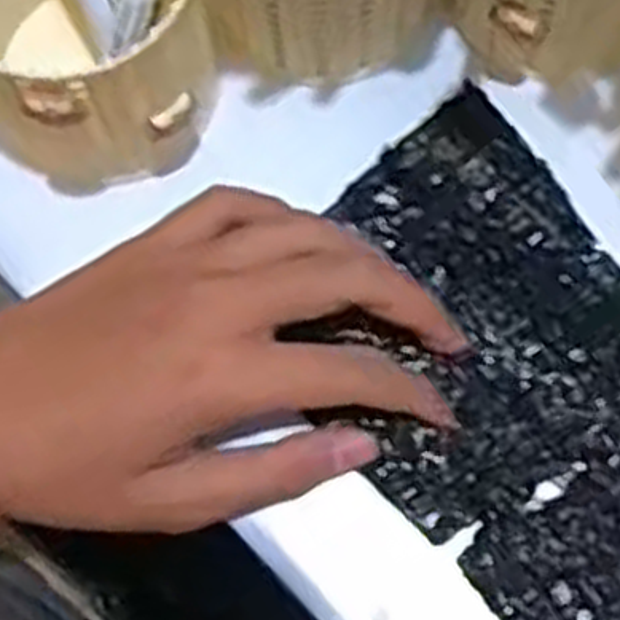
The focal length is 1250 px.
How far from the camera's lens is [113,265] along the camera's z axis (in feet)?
1.362

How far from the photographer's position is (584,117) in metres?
0.452

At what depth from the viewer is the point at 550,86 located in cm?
45.6

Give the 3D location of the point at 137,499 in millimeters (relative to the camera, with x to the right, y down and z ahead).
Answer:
(-53, 59, 391)

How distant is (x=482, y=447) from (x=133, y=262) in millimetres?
133

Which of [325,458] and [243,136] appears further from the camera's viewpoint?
[243,136]

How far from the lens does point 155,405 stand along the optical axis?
37.6 cm

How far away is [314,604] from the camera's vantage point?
433 mm

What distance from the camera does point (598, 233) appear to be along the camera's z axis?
0.429 metres

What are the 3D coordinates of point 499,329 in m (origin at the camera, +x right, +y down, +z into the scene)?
(0.066, 0.007, 0.435)

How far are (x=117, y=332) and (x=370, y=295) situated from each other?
0.080 meters

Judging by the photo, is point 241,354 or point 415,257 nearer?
point 241,354

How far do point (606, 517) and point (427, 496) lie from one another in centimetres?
6.0

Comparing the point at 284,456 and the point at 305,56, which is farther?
the point at 305,56

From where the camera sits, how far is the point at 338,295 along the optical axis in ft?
1.297

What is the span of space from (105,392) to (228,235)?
69 mm

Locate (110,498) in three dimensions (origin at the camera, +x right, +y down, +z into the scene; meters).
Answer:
(-0.061, 0.058, 0.389)

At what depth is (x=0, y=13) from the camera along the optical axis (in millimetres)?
459

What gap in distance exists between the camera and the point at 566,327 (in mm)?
429

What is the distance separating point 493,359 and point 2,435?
6.56 inches

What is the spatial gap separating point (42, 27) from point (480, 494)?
0.236 m
